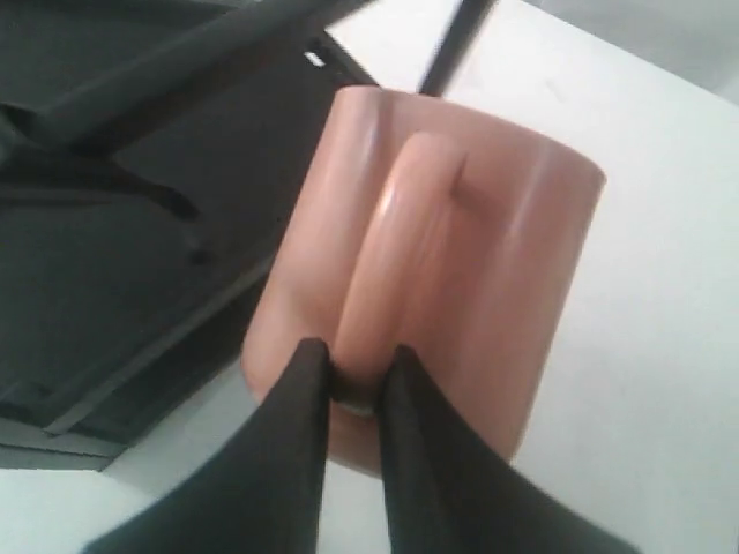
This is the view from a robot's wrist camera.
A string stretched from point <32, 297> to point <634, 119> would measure 565 mm.
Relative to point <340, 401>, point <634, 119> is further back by 481 mm.
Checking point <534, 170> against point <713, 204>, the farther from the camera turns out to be point <713, 204>.
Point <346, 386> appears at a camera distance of 109 mm.
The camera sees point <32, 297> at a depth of 249 mm.
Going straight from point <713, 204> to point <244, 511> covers 613 mm.
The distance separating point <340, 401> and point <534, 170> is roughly 61 mm.
